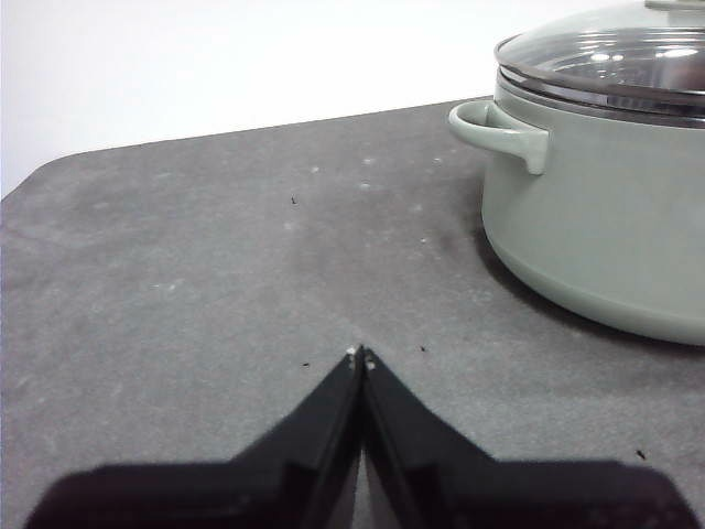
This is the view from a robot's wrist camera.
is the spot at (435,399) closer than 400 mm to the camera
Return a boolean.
true
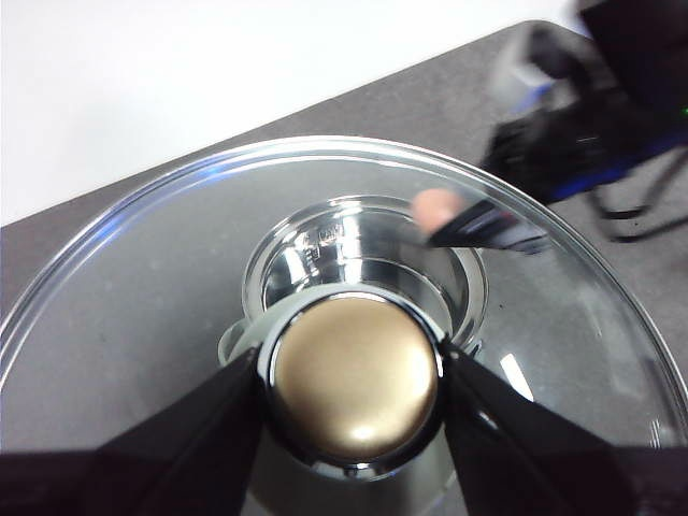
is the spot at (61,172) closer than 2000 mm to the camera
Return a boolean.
true
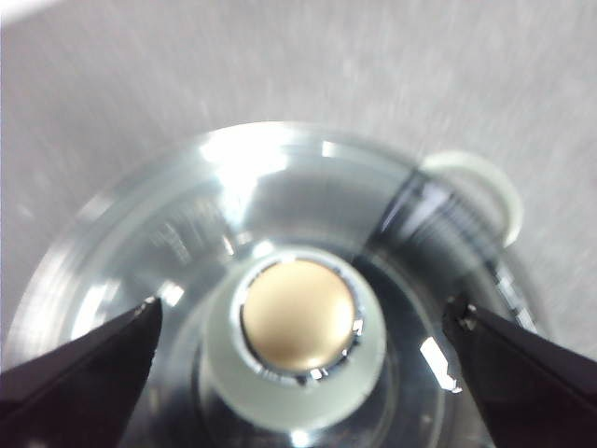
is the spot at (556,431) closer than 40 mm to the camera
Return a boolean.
false
